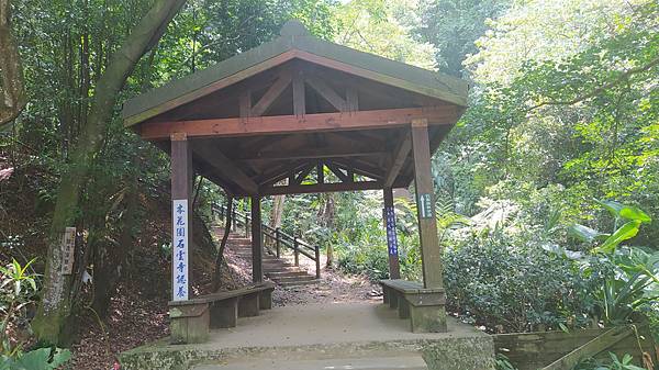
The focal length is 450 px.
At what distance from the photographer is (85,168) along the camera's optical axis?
5.20 m

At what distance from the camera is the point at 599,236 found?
257 inches

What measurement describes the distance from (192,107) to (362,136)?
3160 mm

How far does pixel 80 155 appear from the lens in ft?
17.2

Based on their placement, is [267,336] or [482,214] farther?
[482,214]

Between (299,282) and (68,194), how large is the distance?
858cm

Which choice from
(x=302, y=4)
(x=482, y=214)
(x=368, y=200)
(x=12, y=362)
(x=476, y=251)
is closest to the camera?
(x=12, y=362)

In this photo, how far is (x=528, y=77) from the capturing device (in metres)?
7.59

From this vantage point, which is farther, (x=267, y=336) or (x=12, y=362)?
(x=267, y=336)

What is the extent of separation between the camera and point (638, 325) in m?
5.49

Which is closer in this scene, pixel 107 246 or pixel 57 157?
pixel 57 157

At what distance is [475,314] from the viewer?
6.77 meters

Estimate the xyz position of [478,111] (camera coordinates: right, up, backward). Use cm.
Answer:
(284, 141, -852)

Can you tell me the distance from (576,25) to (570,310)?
11.0 metres

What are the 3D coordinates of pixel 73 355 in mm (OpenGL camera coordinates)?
(-3258, -2163, -5668)

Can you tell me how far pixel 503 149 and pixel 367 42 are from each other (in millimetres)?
8752

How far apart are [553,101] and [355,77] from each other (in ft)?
14.6

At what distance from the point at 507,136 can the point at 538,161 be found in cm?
485

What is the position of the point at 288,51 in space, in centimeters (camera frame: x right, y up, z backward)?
(-46, 150, -501)

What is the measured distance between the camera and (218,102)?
5523 millimetres

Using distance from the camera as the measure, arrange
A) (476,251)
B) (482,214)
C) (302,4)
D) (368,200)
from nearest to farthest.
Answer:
(476,251), (302,4), (482,214), (368,200)

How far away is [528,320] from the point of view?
623 centimetres

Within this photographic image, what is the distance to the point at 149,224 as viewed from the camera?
972 centimetres
